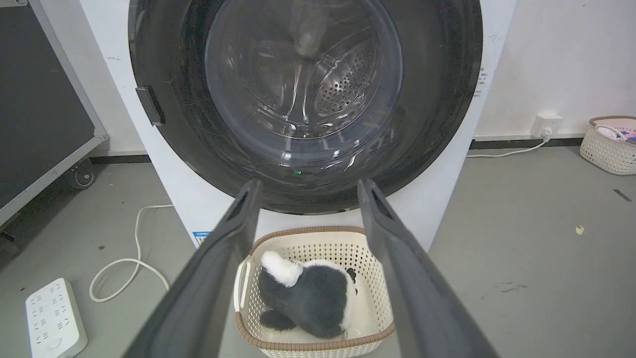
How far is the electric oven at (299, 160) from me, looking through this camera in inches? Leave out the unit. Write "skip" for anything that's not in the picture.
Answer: skip
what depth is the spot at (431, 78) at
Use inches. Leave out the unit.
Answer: 13.4
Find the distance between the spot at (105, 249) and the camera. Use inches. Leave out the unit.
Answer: 29.4
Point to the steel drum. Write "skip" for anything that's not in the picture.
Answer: (342, 84)
